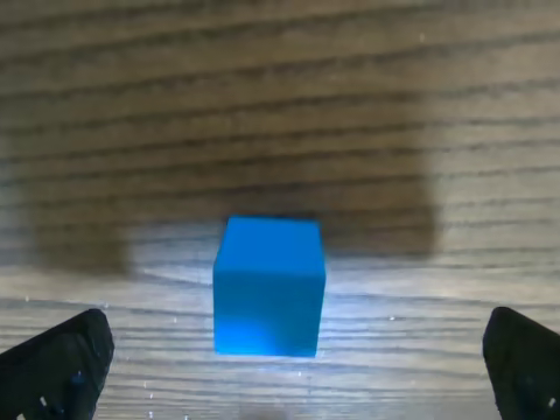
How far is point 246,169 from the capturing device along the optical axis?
10.5 centimetres

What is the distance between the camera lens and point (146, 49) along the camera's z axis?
0.309ft

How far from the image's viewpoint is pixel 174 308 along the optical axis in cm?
12.4

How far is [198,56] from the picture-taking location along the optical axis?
0.313 feet

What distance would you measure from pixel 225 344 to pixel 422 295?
0.07 metres

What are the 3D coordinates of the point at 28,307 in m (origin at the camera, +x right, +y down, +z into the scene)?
(-0.080, 0.031, 0.124)

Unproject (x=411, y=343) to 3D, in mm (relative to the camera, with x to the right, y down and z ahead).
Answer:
(45, 46, 129)

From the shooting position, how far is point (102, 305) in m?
0.12

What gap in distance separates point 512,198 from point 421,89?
0.04 m

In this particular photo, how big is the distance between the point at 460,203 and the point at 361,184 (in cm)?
3.0

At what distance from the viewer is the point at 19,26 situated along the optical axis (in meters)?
0.09

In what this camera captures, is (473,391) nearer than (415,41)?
No

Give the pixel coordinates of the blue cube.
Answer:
(268, 286)

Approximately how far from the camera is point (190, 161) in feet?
0.34

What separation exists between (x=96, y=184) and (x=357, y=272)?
3.15 inches

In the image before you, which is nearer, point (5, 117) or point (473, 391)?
point (5, 117)

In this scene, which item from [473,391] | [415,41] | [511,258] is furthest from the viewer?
[473,391]

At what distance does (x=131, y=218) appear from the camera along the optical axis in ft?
0.36
